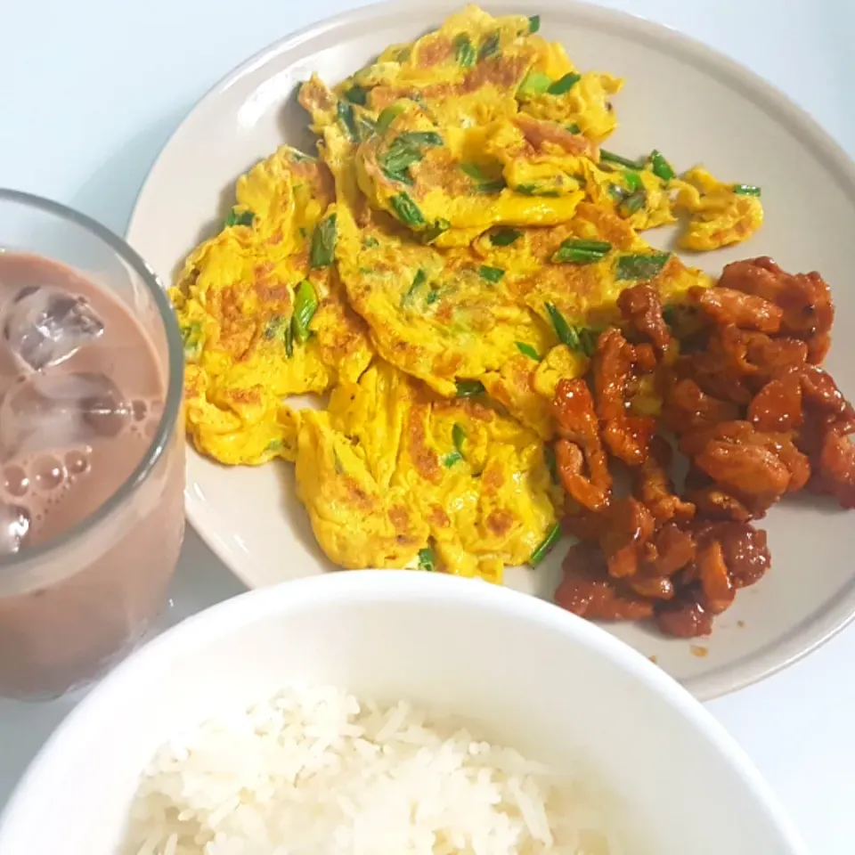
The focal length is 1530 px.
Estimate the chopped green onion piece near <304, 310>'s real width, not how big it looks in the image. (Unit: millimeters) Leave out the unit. 7
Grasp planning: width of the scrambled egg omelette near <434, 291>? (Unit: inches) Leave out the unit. 6.2
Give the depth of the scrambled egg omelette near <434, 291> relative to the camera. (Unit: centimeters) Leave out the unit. 48.0
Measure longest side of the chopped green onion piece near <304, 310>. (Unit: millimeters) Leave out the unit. 20
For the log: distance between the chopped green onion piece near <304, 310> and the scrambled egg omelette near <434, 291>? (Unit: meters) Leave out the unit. 0.042
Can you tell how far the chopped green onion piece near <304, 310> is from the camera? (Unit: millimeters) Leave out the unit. 471
